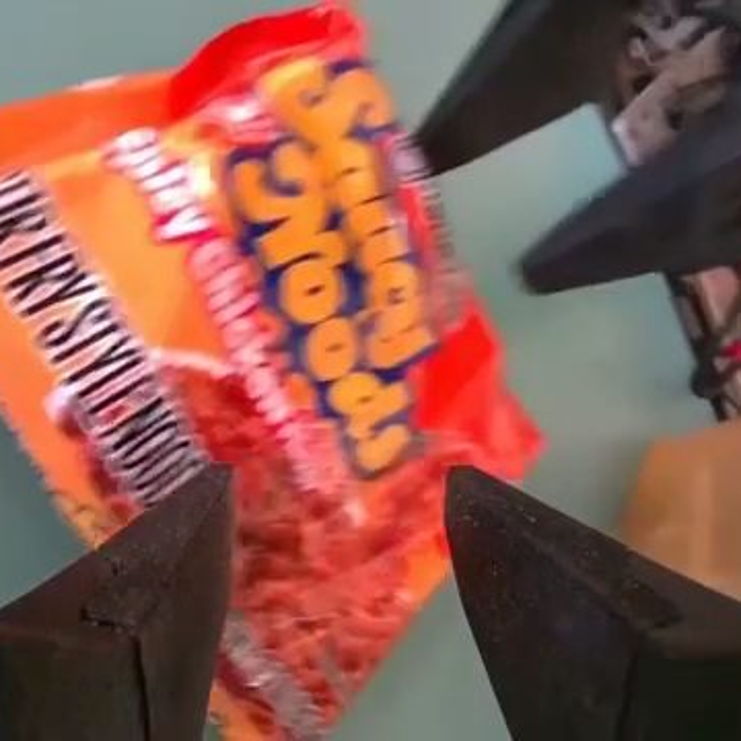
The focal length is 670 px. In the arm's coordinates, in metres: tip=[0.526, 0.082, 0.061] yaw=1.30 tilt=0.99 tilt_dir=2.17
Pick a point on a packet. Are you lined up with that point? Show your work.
Packet: pixel (237, 350)
Spot straight below the gripper: (247, 508)
Error right in the picture ≈ -0.011 m
Error up in the picture ≈ 0.027 m
Picture right, in the arm's axes = (cos(yaw), sin(yaw)) = (cos(1.30), sin(1.30)) = (0.267, 0.964)
Picture up, in the arm's axes = (-sin(yaw), cos(yaw)) = (-0.964, 0.267)
Move = error right * picture right + error up * picture up = -0.011 * (0.267, 0.964) + 0.027 * (-0.964, 0.267) = (-0.029, -0.003) m
Target = tip + move = (0.526, 0.082) + (-0.029, -0.003) = (0.497, 0.079) m
Distance to move = sqrt((-0.029)^2 + (-0.003)^2) = 0.029 m
Lined up (within 0.02 m)? 0.029 >= 0.02, so no
